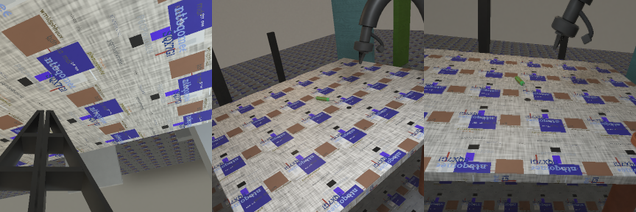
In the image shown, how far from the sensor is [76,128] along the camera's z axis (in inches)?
24.93

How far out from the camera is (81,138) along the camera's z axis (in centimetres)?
70.9

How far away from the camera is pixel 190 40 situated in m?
0.389

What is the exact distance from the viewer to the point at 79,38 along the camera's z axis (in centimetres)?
33.2

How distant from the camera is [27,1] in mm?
255

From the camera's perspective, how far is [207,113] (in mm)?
692

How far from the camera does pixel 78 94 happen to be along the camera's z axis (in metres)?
0.477

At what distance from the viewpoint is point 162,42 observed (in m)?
0.380
